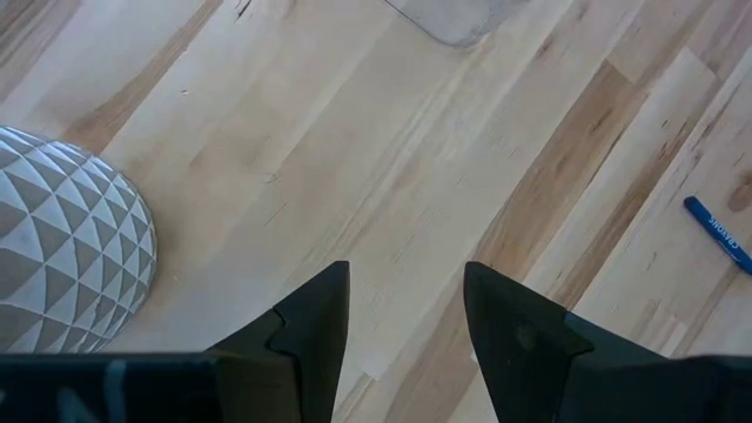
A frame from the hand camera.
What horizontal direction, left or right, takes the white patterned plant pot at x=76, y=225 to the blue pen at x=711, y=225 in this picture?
right

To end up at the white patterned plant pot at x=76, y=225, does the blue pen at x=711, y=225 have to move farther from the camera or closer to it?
closer

